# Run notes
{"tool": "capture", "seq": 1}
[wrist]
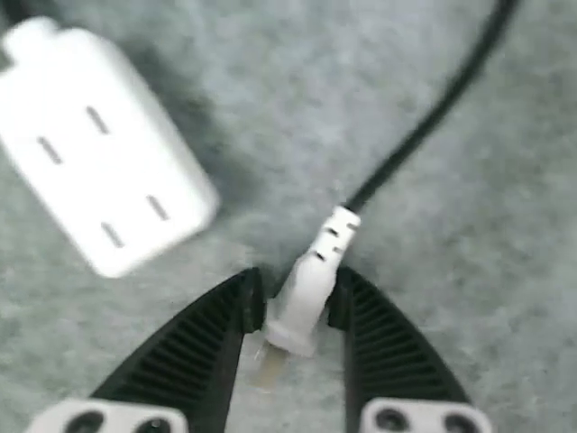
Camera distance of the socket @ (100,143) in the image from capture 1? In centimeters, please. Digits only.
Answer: 9.3
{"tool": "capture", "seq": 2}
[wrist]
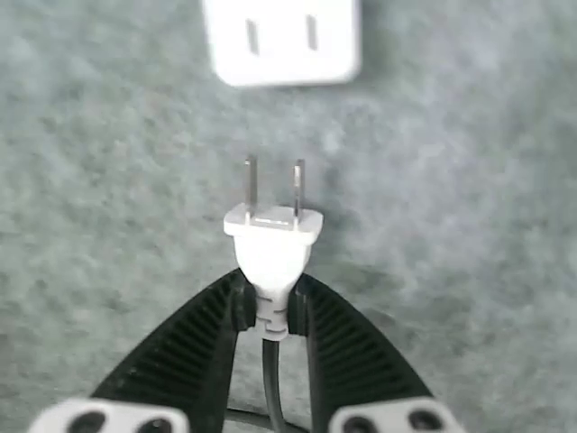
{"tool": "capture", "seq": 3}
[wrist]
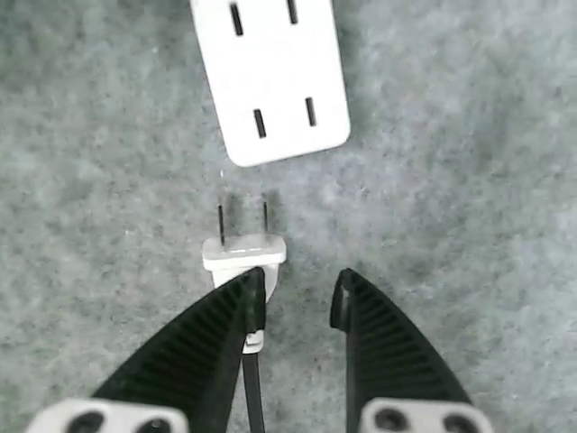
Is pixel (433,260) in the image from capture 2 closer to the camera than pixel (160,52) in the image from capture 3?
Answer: no
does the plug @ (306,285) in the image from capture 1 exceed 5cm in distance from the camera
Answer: yes
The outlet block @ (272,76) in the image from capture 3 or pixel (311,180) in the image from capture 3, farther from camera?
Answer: pixel (311,180) in the image from capture 3
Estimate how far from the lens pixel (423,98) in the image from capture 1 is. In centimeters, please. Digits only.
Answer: 10.9
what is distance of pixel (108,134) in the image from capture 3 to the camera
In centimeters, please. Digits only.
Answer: 11.0
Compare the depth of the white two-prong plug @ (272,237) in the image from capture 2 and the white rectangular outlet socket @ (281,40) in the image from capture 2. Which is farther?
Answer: white two-prong plug
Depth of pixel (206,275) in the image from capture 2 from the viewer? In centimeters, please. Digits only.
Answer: 13.8
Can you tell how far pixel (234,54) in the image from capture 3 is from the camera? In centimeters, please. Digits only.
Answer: 9.0
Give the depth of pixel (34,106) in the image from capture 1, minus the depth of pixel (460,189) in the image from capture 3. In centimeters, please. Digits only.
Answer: -3.6
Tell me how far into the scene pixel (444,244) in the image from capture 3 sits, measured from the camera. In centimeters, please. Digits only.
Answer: 13.3
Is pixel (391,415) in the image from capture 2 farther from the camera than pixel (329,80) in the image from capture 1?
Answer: no
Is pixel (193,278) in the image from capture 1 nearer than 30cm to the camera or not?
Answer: yes
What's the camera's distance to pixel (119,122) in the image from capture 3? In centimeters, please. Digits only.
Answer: 11.0
